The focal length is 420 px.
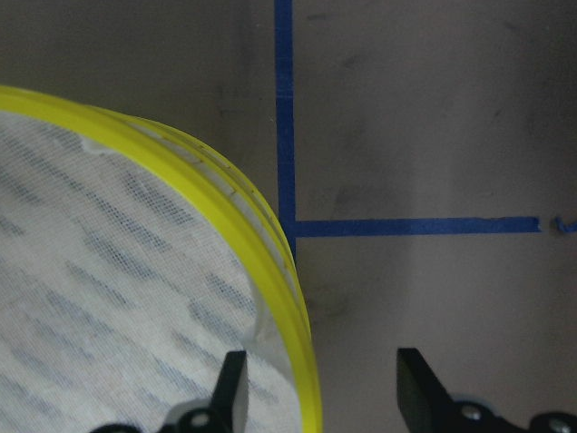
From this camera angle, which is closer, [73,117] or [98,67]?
[73,117]

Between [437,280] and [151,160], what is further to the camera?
[437,280]

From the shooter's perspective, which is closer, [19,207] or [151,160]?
[151,160]

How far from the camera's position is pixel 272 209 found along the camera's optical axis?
25.0cm

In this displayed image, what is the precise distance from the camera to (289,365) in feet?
0.524

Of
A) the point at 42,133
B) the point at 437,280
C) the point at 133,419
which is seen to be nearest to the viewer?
the point at 42,133

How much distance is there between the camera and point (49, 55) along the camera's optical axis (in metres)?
0.235

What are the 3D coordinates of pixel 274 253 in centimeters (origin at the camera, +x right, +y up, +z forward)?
(-0.5, -1.3, 14.2)

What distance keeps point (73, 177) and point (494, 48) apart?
23.0 cm

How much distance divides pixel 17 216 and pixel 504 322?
0.891 ft

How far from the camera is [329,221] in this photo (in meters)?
0.252

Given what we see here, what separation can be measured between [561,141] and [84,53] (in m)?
0.281

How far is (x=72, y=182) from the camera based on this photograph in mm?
159

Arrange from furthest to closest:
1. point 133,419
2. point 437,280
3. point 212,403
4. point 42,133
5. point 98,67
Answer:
point 437,280, point 98,67, point 133,419, point 42,133, point 212,403

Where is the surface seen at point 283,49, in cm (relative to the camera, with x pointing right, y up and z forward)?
(-0.3, 9.4, 23.6)

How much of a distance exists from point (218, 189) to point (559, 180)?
0.220m

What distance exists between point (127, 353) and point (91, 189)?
2.70 inches

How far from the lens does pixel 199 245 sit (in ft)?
0.535

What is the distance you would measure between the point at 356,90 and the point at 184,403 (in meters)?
0.186

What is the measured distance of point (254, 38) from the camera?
0.235 m

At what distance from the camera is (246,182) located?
0.236m

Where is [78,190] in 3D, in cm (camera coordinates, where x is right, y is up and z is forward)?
(-8.0, 1.0, 16.0)

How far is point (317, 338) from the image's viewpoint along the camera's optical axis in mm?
265
